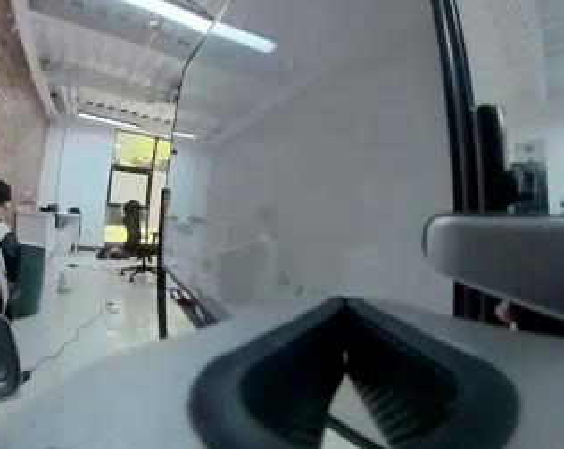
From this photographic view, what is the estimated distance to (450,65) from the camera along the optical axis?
0.137 metres

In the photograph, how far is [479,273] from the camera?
6.2 cm

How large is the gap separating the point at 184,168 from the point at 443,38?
72.9cm

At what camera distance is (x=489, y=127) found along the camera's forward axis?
0.113m

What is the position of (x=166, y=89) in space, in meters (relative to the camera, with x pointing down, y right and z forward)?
(-1.748, -1.622, 3.281)

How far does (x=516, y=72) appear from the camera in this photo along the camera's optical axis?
6.226 ft

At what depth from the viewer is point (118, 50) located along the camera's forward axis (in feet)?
7.833

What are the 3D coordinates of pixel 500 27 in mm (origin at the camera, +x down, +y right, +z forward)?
(-1563, 1770, 1365)

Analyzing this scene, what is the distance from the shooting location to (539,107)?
7.119 ft

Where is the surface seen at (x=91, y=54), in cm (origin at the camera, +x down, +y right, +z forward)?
(-180.7, -228.1, 244.8)

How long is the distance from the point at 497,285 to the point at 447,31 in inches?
7.00

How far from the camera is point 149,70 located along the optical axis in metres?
2.816

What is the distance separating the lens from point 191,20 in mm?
1447

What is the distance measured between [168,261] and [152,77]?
3.187 m

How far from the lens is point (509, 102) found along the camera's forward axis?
2507 millimetres
